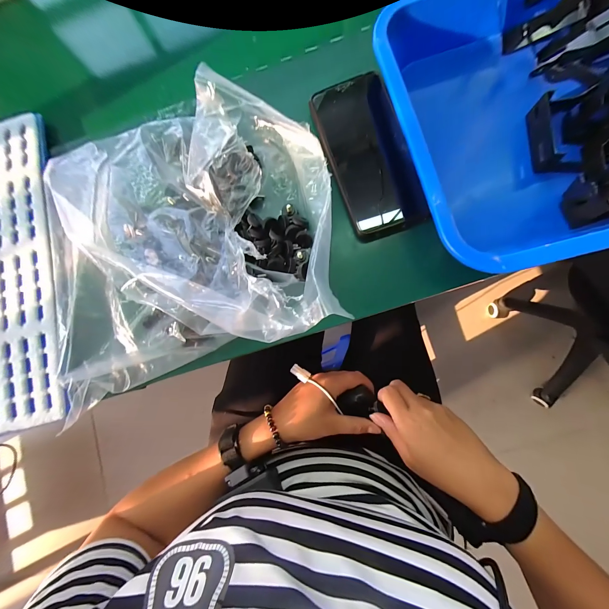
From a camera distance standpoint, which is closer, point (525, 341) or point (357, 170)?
point (357, 170)

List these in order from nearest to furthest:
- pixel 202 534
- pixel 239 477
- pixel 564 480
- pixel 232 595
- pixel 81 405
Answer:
pixel 232 595
pixel 202 534
pixel 81 405
pixel 239 477
pixel 564 480

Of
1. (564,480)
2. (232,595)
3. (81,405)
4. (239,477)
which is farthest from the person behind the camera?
(564,480)

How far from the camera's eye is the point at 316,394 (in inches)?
12.85

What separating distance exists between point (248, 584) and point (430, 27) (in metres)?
0.477

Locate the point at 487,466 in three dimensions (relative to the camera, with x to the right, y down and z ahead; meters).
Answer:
(0.179, 0.159, 0.266)

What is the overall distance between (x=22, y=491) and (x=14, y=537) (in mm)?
182

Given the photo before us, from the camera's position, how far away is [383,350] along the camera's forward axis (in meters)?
0.465

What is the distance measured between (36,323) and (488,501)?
0.476m

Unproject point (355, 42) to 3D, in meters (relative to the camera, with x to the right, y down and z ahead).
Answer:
(0.058, -0.293, 0.303)

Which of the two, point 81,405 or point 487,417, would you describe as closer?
point 81,405

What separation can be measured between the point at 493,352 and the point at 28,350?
1137 millimetres

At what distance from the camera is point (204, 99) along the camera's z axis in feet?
0.759

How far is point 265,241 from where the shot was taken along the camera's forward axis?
0.263m

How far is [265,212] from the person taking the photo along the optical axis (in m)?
0.277

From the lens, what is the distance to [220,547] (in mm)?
188

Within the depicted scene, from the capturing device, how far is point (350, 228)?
265 mm

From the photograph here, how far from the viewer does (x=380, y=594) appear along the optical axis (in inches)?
6.75

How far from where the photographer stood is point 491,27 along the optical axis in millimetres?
266

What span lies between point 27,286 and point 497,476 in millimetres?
507

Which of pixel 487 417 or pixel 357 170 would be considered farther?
pixel 487 417

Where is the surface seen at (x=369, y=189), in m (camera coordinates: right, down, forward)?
(0.064, -0.114, 0.267)

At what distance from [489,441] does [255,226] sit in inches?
41.21
